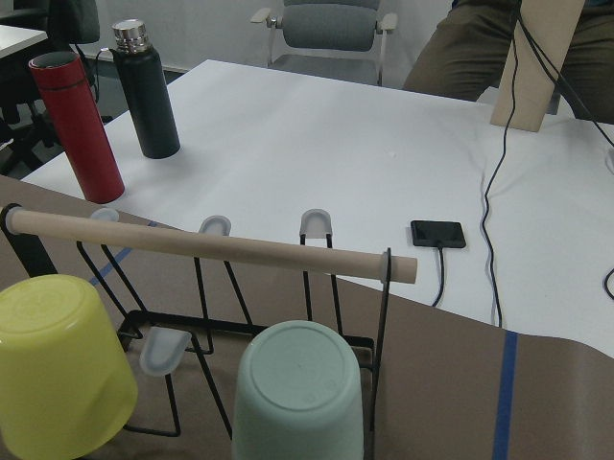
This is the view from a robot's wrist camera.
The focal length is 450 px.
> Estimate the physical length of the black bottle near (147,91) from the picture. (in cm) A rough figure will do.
It's 23 cm long.
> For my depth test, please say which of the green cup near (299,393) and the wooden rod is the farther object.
The wooden rod, I'd say.
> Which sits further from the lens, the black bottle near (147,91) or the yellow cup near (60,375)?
The black bottle is the farther one.
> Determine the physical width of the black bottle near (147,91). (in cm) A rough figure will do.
7 cm, roughly.
